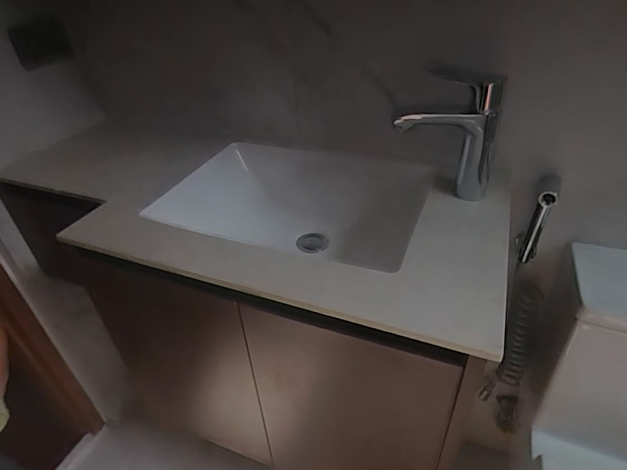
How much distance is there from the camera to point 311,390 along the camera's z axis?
1.940ft

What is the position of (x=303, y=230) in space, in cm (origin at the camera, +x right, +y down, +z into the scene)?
(-2.1, -1.0, 83.9)

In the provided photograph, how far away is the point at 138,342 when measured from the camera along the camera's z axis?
0.69m

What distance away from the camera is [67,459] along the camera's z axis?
112.0 cm

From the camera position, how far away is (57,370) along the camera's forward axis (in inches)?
41.27

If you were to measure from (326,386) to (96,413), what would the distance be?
931 mm

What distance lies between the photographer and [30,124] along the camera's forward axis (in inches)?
30.56

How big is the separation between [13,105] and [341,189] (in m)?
0.64

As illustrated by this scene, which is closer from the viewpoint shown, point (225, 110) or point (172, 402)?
point (172, 402)

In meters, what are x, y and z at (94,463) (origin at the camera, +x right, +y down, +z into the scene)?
(-0.601, 0.628, 1.115)

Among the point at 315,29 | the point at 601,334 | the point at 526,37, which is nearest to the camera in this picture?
the point at 526,37

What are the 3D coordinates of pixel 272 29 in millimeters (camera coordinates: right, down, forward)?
(-77, -383, 758)

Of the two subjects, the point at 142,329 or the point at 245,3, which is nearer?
the point at 142,329

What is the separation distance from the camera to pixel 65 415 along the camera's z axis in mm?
1111

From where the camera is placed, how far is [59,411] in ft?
3.59

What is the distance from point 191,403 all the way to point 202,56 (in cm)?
69.2

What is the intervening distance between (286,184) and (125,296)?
14.31 inches

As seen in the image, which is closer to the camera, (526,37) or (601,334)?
(526,37)

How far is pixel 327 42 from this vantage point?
2.347ft

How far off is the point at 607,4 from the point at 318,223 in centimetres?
55.0

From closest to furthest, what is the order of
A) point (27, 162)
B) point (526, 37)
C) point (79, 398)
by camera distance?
point (526, 37)
point (27, 162)
point (79, 398)

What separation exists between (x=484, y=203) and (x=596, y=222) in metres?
0.25

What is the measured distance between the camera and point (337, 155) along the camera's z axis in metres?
0.77
